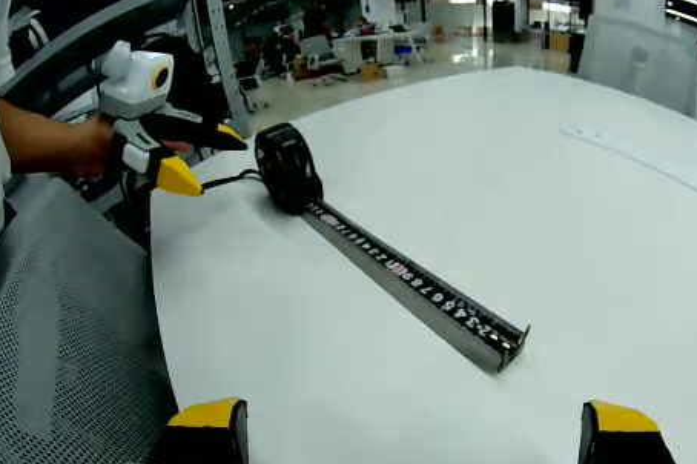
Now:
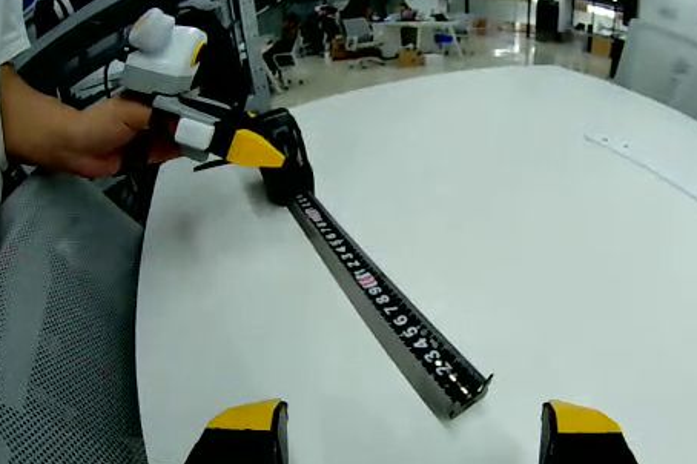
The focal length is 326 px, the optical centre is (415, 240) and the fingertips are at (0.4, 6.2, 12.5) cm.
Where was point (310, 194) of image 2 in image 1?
[321, 201]
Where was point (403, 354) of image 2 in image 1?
[445, 325]
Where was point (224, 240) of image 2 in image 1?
[244, 251]
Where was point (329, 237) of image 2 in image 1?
[351, 237]
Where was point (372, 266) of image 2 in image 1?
[399, 256]
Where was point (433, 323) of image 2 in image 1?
[467, 294]
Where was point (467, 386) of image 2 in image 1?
[506, 339]
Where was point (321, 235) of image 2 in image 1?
[343, 237]
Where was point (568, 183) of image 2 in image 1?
[554, 171]
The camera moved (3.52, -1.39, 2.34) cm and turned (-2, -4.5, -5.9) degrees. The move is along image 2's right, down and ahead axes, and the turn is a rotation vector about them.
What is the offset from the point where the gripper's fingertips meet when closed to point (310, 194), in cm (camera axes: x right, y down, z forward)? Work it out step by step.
Same point in image 1: (321, 201)
Lens distortion: small
Corrected for the turn = (321, 201) rotated by (2, 4.5, 5.9) degrees = (353, 182)
Disparity in x = 353 - 310 = 43 px
Pixels from centre = 353 - 415 = -62 px
Depth = (focal length · move right - pixels from centre · move ahead) / disparity = (326 · 3.52 - (-62) · 2.34) / 43 = (1147.52 - (-145.08)) / 43 = 1292.6 / 43 = 30.1 cm
Right of the camera ≈ -10.2 cm
Down from the camera ≈ -4.5 cm
From the fingertips = (right, down, depth) - fingertips = (-10.2, -4.5, 30.1) - (0.4, 6.2, 12.5) = (-10.6, -10.7, 17.6) cm
Between the fingers? no
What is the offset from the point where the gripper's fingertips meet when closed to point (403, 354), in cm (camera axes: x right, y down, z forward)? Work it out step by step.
Same point in image 1: (445, 325)
Lens distortion: small
Corrected for the turn = (445, 325) rotated by (2, 4.5, 5.9) degrees = (462, 318)
Disparity in x = 462 - 403 = 59 px
Pixels from centre = 462 - 415 = 47 px
Depth = (focal length · move right - pixels from centre · move ahead) / disparity = (326 · 3.52 - 47 · 2.34) / 59 = (1147.52 - 109.98) / 59 = 1037.54 / 59 = 17.6 cm
Right of the camera ≈ -0.7 cm
Down from the camera ≈ 6.4 cm
From the fingertips = (right, down, depth) - fingertips = (-0.7, 6.4, 17.6) - (0.4, 6.2, 12.5) = (-1.1, 0.2, 5.1) cm
Between the fingers? no
